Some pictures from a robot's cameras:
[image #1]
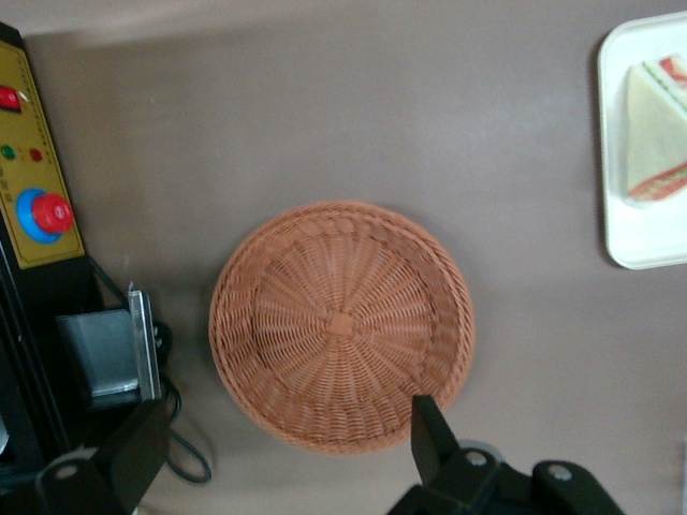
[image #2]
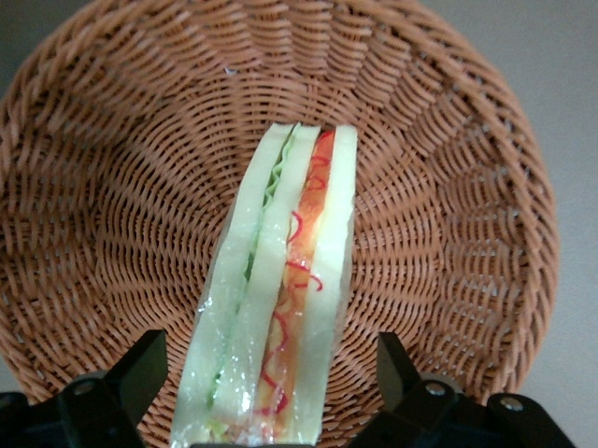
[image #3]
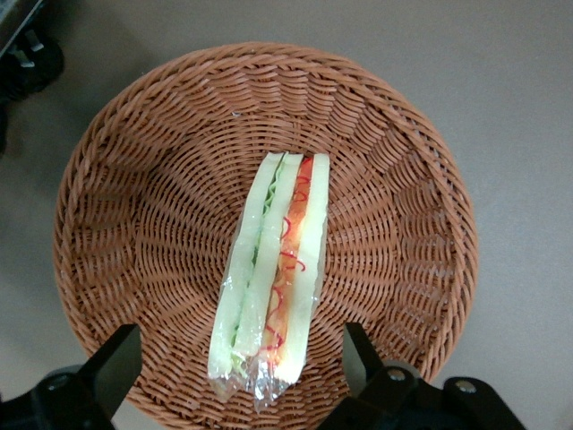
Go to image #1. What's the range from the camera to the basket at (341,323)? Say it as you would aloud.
twenty inches
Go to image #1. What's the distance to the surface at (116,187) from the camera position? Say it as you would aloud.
nineteen inches
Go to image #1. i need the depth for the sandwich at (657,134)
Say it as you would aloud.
eighteen inches
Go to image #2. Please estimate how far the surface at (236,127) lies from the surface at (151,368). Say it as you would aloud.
five inches
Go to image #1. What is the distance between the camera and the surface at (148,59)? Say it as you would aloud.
eighteen inches
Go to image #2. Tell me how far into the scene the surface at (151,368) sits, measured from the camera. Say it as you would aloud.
five inches
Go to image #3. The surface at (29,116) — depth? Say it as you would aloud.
eleven inches
